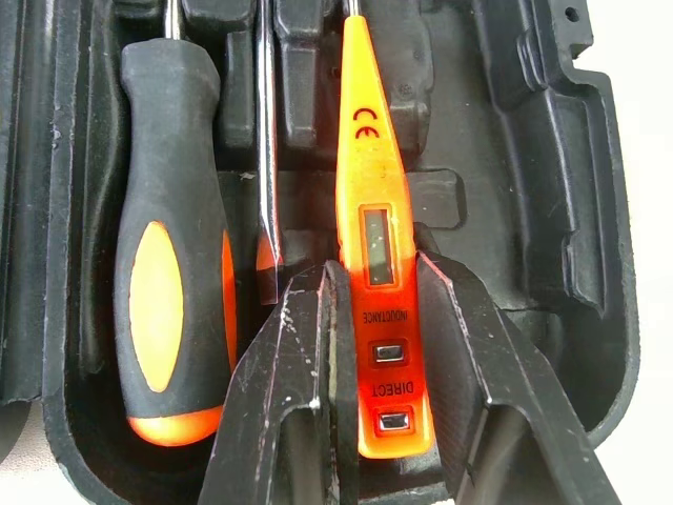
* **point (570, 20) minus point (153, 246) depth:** 0.039 meters.
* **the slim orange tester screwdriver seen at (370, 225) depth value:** 0.092 meters.
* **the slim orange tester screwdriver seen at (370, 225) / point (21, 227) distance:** 0.070 meters.
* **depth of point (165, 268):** 0.083 meters.
